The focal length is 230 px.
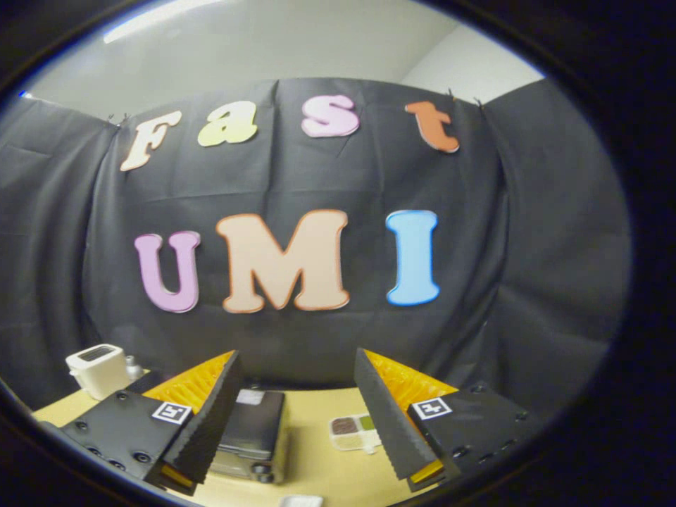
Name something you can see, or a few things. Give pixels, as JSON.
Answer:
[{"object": "light wooden table", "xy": [315, 472]}, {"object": "toaster oven", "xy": [253, 436]}, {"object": "white pop-up toaster", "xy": [97, 370]}]

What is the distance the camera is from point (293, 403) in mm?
557

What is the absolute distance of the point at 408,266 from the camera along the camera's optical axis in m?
0.693

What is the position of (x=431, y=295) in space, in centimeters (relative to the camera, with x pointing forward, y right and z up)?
(70.1, 30.9, -15.1)

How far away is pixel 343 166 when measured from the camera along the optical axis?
68.1 cm

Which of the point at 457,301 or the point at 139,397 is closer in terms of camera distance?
the point at 139,397

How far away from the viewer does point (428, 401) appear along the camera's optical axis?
0.068 m

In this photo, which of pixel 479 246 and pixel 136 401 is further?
pixel 479 246

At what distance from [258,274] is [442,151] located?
816mm

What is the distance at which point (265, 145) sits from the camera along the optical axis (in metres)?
0.652

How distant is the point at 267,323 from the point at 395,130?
86.5cm

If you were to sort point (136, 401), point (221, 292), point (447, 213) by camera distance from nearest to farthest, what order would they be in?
point (136, 401), point (221, 292), point (447, 213)

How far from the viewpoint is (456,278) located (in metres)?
0.709

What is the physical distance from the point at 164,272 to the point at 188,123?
26.71 inches

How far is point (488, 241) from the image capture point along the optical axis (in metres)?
0.744

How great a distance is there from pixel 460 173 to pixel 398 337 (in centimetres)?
69.8

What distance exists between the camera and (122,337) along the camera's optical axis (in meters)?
0.572

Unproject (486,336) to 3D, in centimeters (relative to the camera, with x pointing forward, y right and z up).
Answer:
(72.5, 61.5, -36.2)
